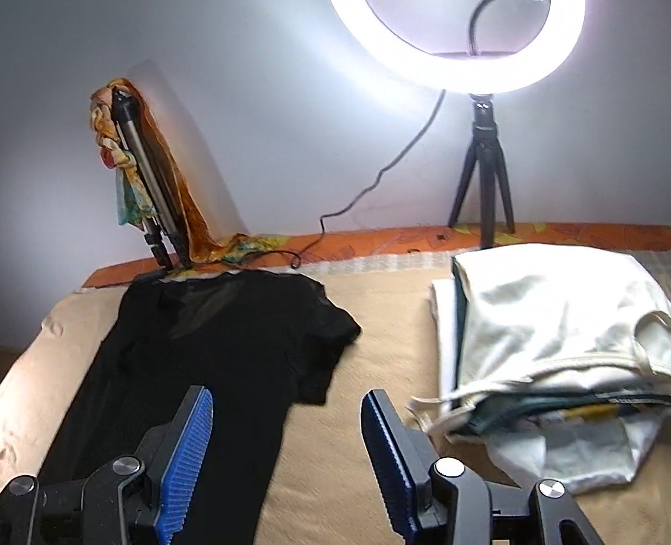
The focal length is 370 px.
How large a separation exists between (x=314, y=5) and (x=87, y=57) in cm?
36.4

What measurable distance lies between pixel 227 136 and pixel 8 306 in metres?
1.089

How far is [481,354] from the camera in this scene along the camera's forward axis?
26.6 centimetres

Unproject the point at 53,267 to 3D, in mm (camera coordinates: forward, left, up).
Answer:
(727, 703, 30)

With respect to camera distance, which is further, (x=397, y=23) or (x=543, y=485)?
(x=397, y=23)

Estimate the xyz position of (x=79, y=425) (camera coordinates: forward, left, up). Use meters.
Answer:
(0.331, 0.301, -0.181)

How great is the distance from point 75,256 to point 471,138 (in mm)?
822

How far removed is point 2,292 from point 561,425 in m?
1.429

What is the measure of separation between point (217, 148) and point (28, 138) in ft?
1.419

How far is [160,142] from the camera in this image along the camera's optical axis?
46.7cm

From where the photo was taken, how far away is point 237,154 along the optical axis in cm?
51.2

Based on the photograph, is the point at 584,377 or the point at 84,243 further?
the point at 84,243

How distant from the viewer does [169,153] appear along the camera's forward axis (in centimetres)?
47.8

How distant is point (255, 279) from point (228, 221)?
14.6 centimetres

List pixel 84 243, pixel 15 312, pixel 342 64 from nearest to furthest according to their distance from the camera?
pixel 342 64 → pixel 84 243 → pixel 15 312

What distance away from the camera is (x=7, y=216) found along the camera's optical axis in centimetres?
63.6

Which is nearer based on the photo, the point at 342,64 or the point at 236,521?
the point at 236,521

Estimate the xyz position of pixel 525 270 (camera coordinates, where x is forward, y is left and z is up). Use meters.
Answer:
(0.308, -0.176, 0.005)

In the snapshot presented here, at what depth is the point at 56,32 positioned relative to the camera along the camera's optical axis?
37.4cm

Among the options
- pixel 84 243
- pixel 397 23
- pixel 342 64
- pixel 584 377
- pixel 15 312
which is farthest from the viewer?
pixel 15 312

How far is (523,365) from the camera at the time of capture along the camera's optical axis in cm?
25.3

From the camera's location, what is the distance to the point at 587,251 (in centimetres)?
32.0

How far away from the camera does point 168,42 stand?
40.2 cm
